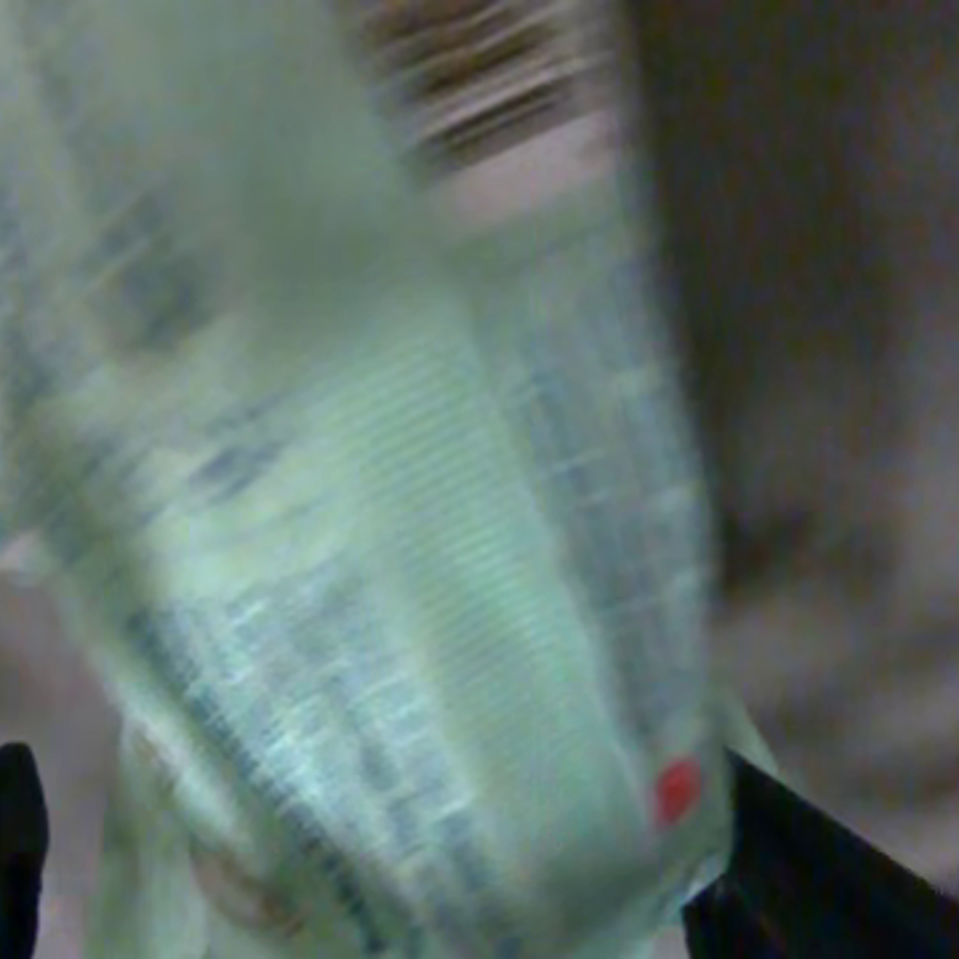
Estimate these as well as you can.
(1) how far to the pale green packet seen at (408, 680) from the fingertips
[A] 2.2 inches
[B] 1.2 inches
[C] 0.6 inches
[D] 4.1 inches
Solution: [B] 1.2 inches
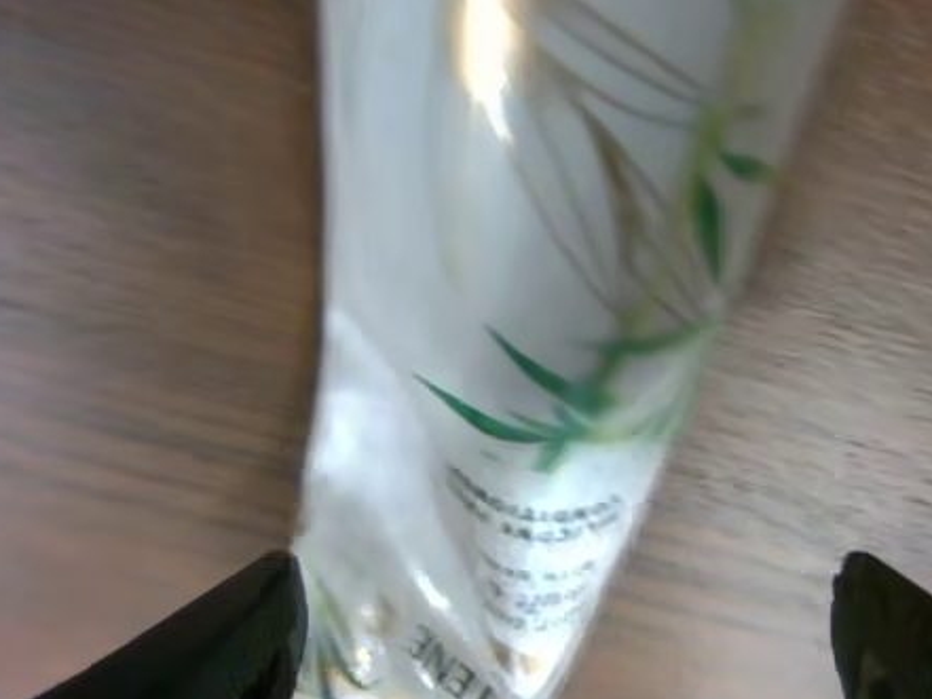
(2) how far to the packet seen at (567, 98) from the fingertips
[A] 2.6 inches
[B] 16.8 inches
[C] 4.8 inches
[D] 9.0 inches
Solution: [A] 2.6 inches
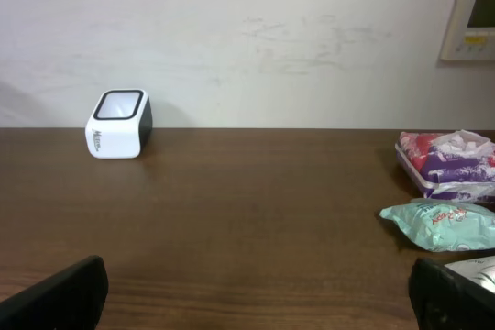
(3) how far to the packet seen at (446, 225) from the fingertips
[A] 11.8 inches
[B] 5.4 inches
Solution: [A] 11.8 inches
